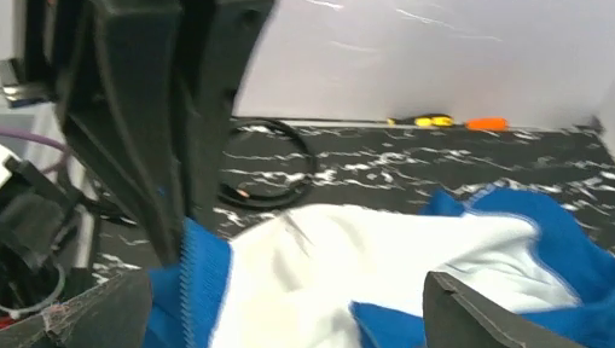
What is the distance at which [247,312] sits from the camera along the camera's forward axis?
0.47 m

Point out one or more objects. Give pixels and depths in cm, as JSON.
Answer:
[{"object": "zipper teeth", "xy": [187, 309], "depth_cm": 18.2}]

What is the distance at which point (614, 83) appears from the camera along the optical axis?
81.3 centimetres

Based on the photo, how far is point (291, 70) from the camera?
2.438 ft

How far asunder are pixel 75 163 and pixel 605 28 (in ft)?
2.38

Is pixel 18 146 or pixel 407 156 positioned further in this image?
pixel 407 156

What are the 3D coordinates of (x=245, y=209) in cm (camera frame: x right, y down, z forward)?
(-7.1, 4.2, 60.3)

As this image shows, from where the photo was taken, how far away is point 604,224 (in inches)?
26.40

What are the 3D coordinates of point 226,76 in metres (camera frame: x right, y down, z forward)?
(-0.027, -0.032, 0.178)

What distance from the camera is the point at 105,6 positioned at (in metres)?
0.14

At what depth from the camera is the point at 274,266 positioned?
1.616ft

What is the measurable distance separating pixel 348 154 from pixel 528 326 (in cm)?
60.4

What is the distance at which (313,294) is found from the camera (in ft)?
1.55

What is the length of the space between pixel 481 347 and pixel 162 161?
0.12m

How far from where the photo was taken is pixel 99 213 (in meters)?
0.57

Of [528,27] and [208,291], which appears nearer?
[208,291]

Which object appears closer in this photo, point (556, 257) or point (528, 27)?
point (556, 257)

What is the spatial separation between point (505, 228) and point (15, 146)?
0.57m
